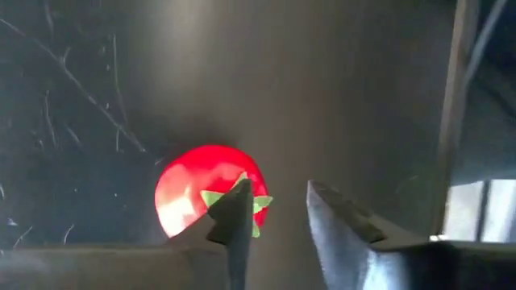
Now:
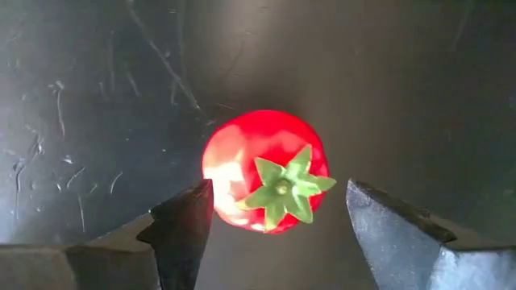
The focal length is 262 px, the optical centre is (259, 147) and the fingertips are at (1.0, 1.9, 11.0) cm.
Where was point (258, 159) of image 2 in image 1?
[204, 192]
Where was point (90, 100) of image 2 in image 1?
[31, 159]
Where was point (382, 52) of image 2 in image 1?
[297, 82]
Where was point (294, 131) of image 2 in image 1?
[231, 161]
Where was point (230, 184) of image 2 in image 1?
[183, 217]
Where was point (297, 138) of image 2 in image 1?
[235, 167]
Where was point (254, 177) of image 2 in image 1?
[202, 208]
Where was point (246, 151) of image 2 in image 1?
[192, 186]
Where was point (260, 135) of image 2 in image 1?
[203, 170]
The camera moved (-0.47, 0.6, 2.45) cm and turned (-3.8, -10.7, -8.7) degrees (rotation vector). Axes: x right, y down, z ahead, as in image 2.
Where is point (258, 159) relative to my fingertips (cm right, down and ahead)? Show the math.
Match in image 1: (204, 192)
Lens distortion: small
Without the rotation = (204, 192) rotated by (3.8, 10.7, 8.7) degrees = (249, 169)
Parallax in y = 169 - 159 = 10 px
Pixels from centre = 169 - 147 = 22 px
Depth = (focal length · move down - pixels from centre · move ahead) / parallax = (262 · 0.6 - 22 · 2.45) / 10 = (157.2 - 53.9) / 10 = 103.3 / 10 = 10.3 cm
Right of the camera = (x - centre x) · depth / focal length = (258 - 259) · 10.3 / 262 = 0.0 cm
Down from the camera = (y - centre y) · depth / focal length = (159 - 147) · 10.3 / 262 = 0.5 cm
From the fingertips = (right, down, depth) - fingertips = (0.0, 0.5, 10.3) - (1.0, 1.9, 11.0) = (-1.0, -1.4, -0.7) cm
If I closed now, would that point be between the fingertips? maybe
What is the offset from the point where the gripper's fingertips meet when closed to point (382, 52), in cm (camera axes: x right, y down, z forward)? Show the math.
Match in image 1: (297, 82)
Lens distortion: small
Without the rotation = (297, 82) rotated by (3.8, 10.7, 8.7) degrees = (362, 70)
Parallax in x = 362 - 382 = -20 px
Pixels from centre = 362 - 259 = 103 px
Depth = (focal length · move right - pixels from centre · move ahead) / parallax = (262 · (-0.47) - 103 · 2.45) / (-20) = (-123.14 - 252.35) / (-20) = -375.49 / (-20) = 18.8 cm
Right of the camera = (x - centre x) · depth / focal length = (382 - 259) · 18.8 / 262 = 8.8 cm
Down from the camera = (y - centre y) · depth / focal length = (52 - 147) · 18.8 / 262 = -6.8 cm
From the fingertips = (right, down, depth) - fingertips = (8.8, -6.8, 18.8) - (1.0, 1.9, 11.0) = (7.8, -8.7, 7.8) cm
If I closed now, would that point be between the fingertips? no
